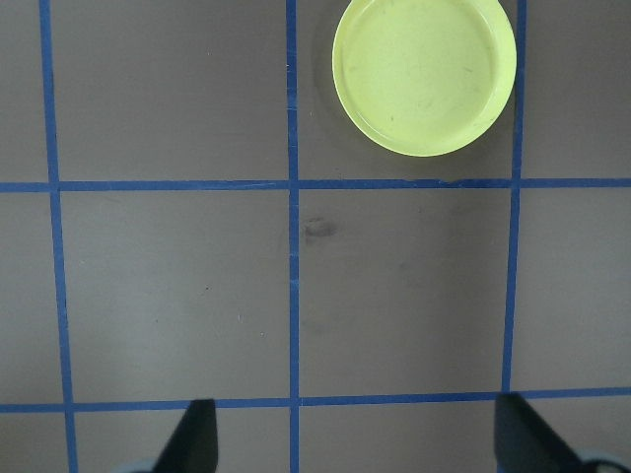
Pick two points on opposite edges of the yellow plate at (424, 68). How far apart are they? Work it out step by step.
Real size ~ 18.2 cm
Edge pixels: (334, 78), (514, 78)
Apparent size = 514 - 334 = 180 px
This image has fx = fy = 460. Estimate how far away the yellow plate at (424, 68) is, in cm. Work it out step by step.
Depth = focal length * real size / apparent size = 460 * 18.2 / 180 = 46.5 cm
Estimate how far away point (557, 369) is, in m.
0.519
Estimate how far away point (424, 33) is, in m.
0.463
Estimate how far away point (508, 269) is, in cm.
50.2
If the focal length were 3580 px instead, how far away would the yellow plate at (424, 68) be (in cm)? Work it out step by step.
Depth = focal length * real size / apparent size = 3580 * 18.2 / 180 = 362.0 cm
